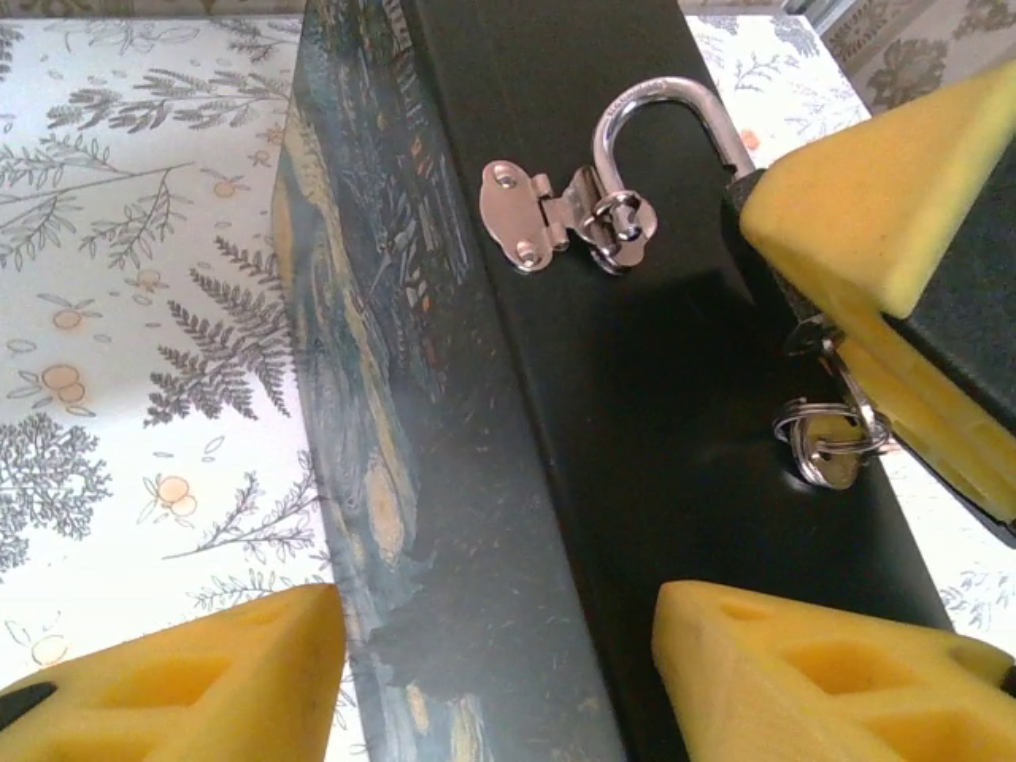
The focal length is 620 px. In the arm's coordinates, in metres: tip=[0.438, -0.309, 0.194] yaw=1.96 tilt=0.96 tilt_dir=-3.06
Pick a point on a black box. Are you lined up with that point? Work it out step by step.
Black box: at (667, 508)
Where the gripper would land, going straight down: (416, 633)
Offset right in the image ≈ 0.021 m
Offset up in the image ≈ 0.015 m
Image right, in the arm's axes = (cos(yaw), sin(yaw)) = (cos(1.96), sin(1.96)) = (-0.379, 0.925)
Image up, in the arm's axes = (-sin(yaw), cos(yaw)) = (-0.925, -0.379)
Move = offset right * image right + offset up * image up = 0.021 * (-0.379, 0.925) + 0.015 * (-0.925, -0.379) = (-0.022, 0.014) m
New position = tip + move = (0.438, -0.309) + (-0.022, 0.014) = (0.416, -0.295) m
Distance to move = sqrt((-0.022)^2 + 0.014^2) = 0.026 m
Lined up (within 0.02 m)? 0.026 >= 0.02, so no
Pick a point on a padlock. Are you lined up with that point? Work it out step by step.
Padlock: at (667, 130)
Where the gripper would land, going straight down: (416, 633)
Offset right in the image ≈ 0.028 m
Offset up in the image ≈ 0.094 m
Image right, in the arm's axes = (cos(yaw), sin(yaw)) = (cos(1.96), sin(1.96)) = (-0.379, 0.925)
Image up, in the arm's axes = (-sin(yaw), cos(yaw)) = (-0.925, -0.379)
Move = offset right * image right + offset up * image up = 0.028 * (-0.379, 0.925) + 0.094 * (-0.925, -0.379) = (-0.098, -0.010) m
New position = tip + move = (0.438, -0.309) + (-0.098, -0.010) = (0.340, -0.319) m
Distance to move = sqrt((-0.098)^2 + (-0.010)^2) = 0.099 m
Lined up (within 0.02 m)? 0.099 >= 0.02, so no
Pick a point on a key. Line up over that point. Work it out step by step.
Key: at (853, 392)
Where the gripper would land, going straight down: (416, 633)
Offset right in the image ≈ 0.054 m
Offset up in the image ≈ 0.035 m
Image right, in the arm's axes = (cos(yaw), sin(yaw)) = (cos(1.96), sin(1.96)) = (-0.379, 0.925)
Image up, in the arm's axes = (-sin(yaw), cos(yaw)) = (-0.925, -0.379)
Move = offset right * image right + offset up * image up = 0.054 * (-0.379, 0.925) + 0.035 * (-0.925, -0.379) = (-0.053, 0.037) m
New position = tip + move = (0.438, -0.309) + (-0.053, 0.037) = (0.385, -0.272) m
Distance to move = sqrt((-0.053)^2 + 0.037^2) = 0.065 m
Lined up before the move (within 0.02 m)? 0.065 >= 0.02, so no
